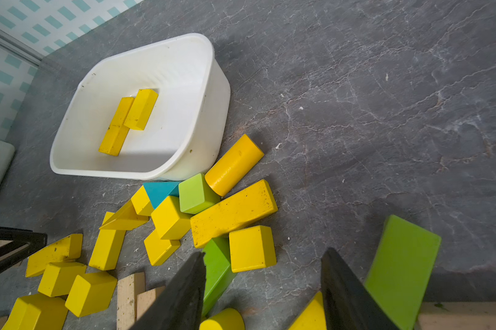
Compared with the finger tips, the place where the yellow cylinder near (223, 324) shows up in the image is lower.
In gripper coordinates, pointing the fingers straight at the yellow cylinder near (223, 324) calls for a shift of 3.0 cm to the left and 9.7 cm down.
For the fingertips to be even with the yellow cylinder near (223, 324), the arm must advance 2.5 cm.
